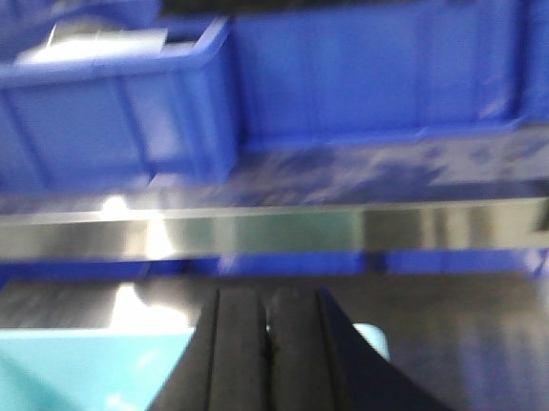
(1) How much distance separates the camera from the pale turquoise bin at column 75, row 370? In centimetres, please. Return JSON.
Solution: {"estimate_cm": 38.9}
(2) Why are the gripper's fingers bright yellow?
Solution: They aren't; they're dark.
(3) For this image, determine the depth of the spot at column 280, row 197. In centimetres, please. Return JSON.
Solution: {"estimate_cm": 51.5}
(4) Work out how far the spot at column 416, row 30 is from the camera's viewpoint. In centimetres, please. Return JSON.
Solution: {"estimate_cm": 54.7}
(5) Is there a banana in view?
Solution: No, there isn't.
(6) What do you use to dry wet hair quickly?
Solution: A hair dryer
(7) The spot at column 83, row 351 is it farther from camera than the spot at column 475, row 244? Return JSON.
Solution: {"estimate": false}
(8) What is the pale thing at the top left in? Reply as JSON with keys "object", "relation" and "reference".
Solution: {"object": "pale thing", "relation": "in", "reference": "blue bin"}
